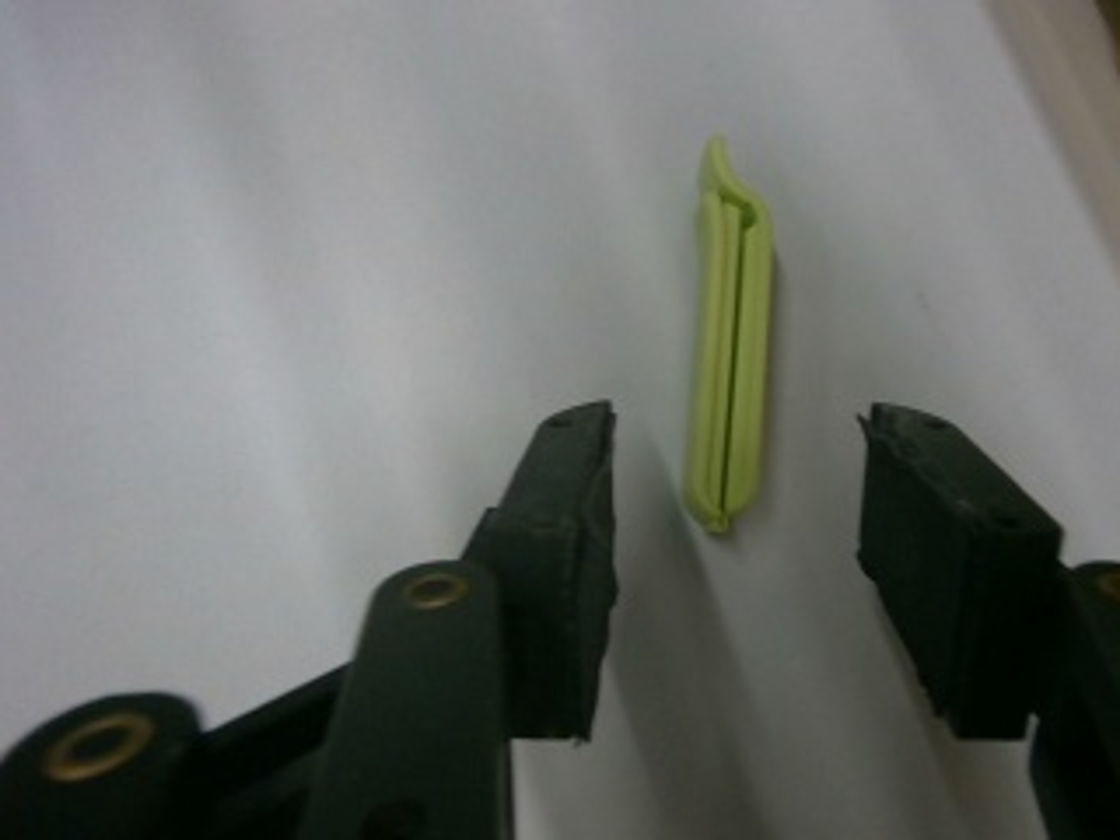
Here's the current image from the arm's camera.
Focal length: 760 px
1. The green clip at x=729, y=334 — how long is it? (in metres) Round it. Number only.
0.06
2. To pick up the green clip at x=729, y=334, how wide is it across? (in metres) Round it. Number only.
0.01
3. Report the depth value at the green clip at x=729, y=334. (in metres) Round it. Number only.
0.12
